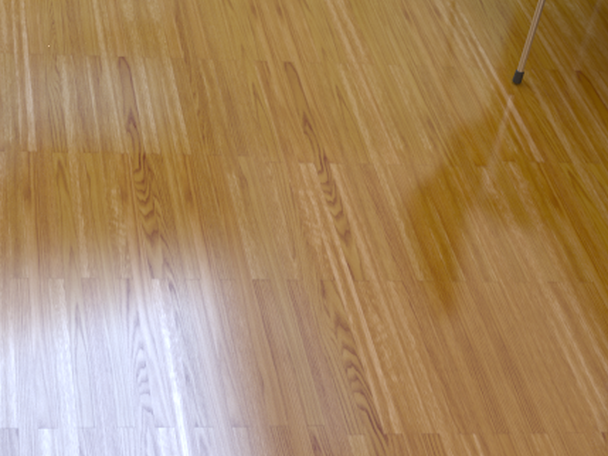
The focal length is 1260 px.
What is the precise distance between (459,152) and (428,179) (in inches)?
4.1

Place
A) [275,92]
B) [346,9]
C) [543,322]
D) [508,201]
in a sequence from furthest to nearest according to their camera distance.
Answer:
[346,9] > [275,92] > [508,201] > [543,322]

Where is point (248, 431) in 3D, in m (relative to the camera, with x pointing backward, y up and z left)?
(-1.71, -0.28, 0.08)

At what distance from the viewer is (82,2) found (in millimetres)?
2446

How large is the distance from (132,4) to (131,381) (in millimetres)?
976

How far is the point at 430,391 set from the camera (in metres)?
1.80

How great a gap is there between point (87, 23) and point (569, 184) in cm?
95

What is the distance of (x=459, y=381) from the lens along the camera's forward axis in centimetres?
183

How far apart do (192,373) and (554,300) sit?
0.59 meters

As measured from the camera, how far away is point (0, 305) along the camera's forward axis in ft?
5.96

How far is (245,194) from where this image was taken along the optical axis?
6.81ft

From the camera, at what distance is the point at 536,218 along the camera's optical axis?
6.97ft

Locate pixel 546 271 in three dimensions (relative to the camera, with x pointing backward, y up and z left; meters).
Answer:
(-2.03, -0.07, -0.39)

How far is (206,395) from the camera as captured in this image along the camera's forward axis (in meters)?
1.74

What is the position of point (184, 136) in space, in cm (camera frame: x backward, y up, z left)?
(-217, 16, 21)

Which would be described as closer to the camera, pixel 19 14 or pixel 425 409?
pixel 425 409

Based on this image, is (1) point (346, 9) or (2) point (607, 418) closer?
(2) point (607, 418)

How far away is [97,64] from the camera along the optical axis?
90.4 inches

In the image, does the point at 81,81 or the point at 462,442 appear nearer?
the point at 462,442

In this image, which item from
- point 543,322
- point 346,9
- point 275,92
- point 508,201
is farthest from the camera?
point 346,9

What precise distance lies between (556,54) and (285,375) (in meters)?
1.06

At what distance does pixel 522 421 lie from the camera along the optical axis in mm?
1785

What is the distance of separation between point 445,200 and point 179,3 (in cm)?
72
